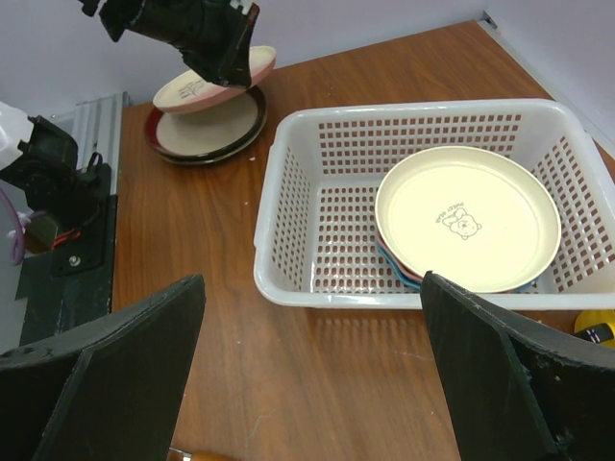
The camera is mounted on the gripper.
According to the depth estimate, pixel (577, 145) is 40.4 centimetres from the camera.
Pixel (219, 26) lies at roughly 40.1 centimetres from the camera.
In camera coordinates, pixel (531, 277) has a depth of 37.0 centimetres.
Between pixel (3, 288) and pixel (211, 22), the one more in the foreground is pixel (211, 22).
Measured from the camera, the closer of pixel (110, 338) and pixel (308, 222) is pixel (110, 338).
